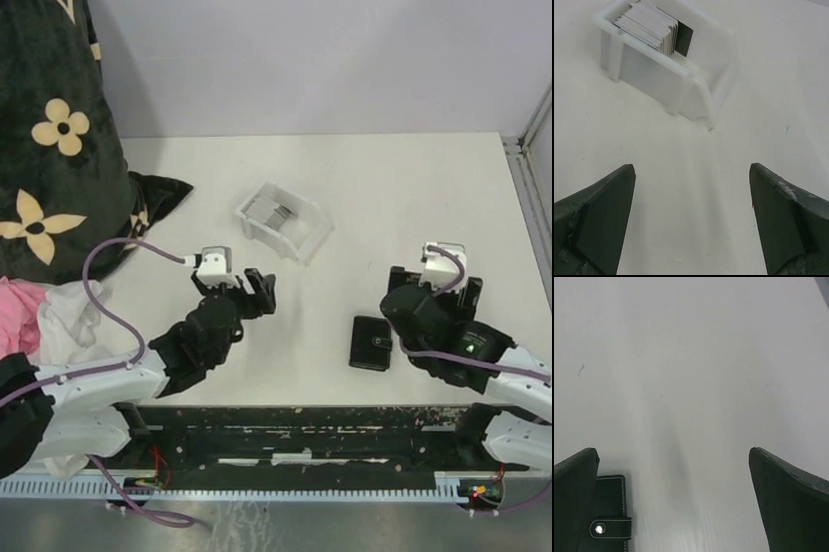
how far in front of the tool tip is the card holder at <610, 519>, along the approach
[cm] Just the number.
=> 1.2
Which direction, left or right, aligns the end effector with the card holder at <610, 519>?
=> left
